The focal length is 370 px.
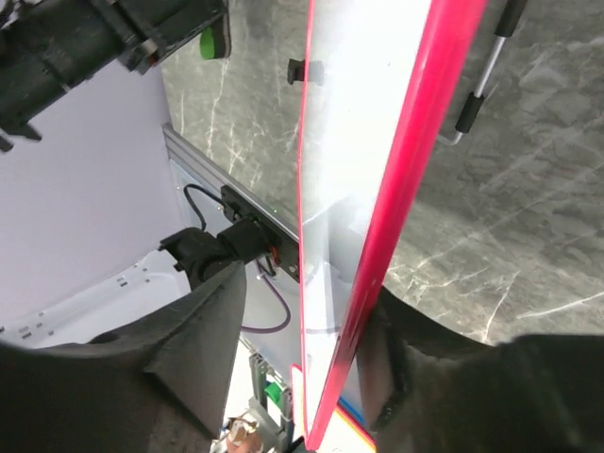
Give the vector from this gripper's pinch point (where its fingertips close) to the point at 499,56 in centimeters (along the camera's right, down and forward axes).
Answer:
(12.6, -12.5, 8.3)

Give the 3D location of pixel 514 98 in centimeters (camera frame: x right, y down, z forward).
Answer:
(13.3, -8.2, 23.8)

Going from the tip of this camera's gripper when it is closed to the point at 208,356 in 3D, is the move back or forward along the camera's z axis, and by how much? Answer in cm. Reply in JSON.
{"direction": "back", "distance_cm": 5.2}

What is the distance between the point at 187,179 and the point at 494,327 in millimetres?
589

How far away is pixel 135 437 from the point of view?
6.4 centimetres

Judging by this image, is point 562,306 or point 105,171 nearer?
point 562,306

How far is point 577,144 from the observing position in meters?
0.22

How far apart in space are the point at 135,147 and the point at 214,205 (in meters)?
0.18

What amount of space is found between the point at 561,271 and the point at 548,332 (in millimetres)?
63

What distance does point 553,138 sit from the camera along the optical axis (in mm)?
232

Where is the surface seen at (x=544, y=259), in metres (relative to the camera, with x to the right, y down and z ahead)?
(0.175, 0.026, 0.274)

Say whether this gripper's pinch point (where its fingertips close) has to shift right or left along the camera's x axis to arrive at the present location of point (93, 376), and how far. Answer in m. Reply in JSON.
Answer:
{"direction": "left", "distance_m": 0.023}

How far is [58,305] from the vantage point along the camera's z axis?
41.4 cm

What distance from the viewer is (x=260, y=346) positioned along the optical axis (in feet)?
2.93

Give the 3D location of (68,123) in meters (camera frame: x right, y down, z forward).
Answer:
(-0.379, -0.160, 0.577)

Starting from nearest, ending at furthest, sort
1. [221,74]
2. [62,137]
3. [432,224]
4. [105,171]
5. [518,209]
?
1. [518,209]
2. [432,224]
3. [221,74]
4. [62,137]
5. [105,171]

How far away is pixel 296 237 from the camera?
52.3 cm

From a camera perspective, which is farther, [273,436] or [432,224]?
[273,436]

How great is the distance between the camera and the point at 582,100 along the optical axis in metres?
0.21

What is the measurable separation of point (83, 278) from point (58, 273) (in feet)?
0.19

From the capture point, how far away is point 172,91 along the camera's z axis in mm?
602

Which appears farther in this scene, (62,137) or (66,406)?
(62,137)

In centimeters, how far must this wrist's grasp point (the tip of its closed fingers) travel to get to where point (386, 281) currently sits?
29.5

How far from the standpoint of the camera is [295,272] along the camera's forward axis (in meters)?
0.55

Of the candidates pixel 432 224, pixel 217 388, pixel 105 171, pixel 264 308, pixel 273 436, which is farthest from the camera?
pixel 273 436

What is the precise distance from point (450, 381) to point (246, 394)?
3.864 ft

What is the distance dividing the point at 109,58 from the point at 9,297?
0.59 meters
